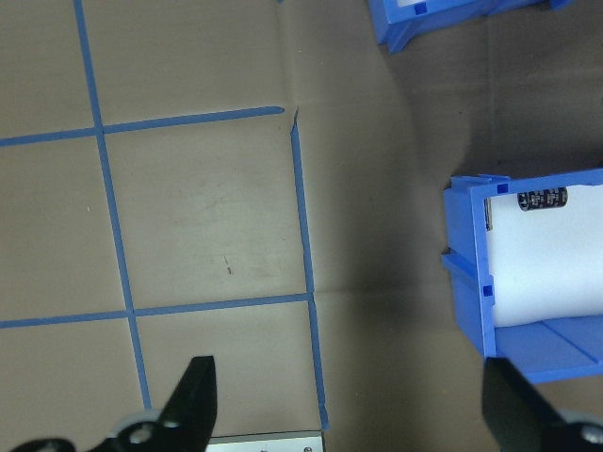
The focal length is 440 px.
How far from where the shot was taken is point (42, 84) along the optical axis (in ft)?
1.745

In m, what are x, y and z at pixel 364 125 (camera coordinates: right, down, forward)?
(0.071, -0.121, 0.524)

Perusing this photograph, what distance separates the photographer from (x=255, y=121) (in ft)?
1.736

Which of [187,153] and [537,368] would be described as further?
[187,153]

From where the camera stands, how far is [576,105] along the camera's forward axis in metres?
0.510

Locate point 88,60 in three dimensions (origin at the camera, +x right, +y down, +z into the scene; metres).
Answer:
(-0.262, -0.200, 0.525)

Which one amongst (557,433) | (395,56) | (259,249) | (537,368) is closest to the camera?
(557,433)

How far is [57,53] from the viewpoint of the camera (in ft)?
1.723

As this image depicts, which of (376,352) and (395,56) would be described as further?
(376,352)

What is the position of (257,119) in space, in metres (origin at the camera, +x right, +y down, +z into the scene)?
(-0.058, -0.130, 0.529)

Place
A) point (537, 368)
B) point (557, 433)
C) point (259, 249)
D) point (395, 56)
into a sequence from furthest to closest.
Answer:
point (259, 249) > point (395, 56) > point (537, 368) > point (557, 433)

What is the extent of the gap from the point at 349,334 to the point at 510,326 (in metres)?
0.198

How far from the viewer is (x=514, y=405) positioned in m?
0.118

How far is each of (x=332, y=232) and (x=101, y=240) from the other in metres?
0.297

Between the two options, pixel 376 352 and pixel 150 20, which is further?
pixel 376 352

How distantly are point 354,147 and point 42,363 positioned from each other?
0.509 metres

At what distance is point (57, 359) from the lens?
59.1 cm

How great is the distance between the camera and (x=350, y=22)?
50.6 cm

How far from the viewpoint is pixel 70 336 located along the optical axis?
23.03 inches

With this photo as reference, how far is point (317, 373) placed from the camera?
1.898ft

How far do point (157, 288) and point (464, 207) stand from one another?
0.390 metres

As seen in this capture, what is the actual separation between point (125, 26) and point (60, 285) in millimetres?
339

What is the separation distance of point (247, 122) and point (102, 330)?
337 millimetres
